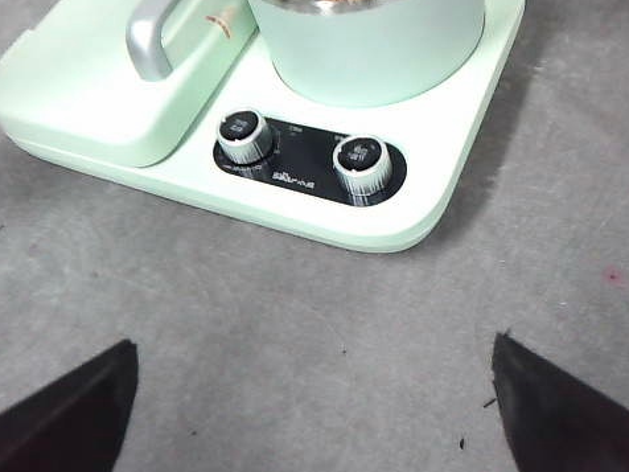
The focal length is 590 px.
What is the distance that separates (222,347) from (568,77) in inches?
12.32

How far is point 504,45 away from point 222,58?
19.5cm

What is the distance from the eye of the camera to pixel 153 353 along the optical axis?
0.393m

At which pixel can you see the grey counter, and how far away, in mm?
(593, 232), 370 mm

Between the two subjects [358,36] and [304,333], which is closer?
[358,36]

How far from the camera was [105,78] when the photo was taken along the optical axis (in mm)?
416

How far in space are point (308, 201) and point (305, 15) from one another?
0.108 metres

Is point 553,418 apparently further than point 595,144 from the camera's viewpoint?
No

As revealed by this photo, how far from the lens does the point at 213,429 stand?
1.177 feet

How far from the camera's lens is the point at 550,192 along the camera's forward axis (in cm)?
39.1

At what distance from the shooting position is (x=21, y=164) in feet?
1.689

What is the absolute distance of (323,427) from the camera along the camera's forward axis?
34.5 centimetres

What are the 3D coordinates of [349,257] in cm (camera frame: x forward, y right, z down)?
(39.9, 2.3, 1.4)

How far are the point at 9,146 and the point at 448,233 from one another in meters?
0.393

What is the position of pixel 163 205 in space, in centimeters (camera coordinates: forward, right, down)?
(45.7, -11.6, -2.3)

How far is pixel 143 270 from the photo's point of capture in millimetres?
430

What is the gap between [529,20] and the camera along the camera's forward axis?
47.3cm

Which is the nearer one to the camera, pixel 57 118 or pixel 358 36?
pixel 358 36
